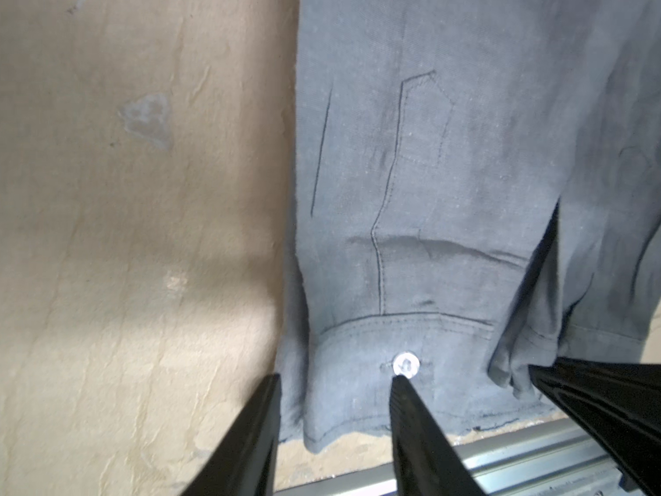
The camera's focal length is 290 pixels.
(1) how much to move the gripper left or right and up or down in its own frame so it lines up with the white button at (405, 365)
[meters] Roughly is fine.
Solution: Right by 0.03 m, then down by 0.03 m
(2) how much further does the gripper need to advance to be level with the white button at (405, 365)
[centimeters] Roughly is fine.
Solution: 3 cm
